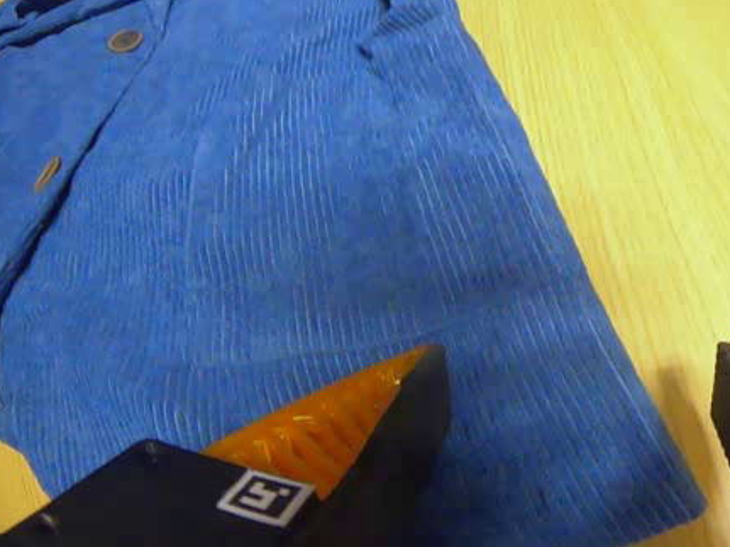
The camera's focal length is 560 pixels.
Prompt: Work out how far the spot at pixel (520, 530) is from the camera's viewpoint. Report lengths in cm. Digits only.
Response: 12.7

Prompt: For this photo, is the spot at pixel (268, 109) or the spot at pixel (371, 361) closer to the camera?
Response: spot at pixel (371, 361)

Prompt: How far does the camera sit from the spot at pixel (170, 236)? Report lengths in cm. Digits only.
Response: 19.3

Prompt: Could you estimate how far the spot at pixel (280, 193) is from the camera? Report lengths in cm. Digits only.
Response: 19.1

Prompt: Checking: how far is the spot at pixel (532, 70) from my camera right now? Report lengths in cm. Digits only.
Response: 21.3

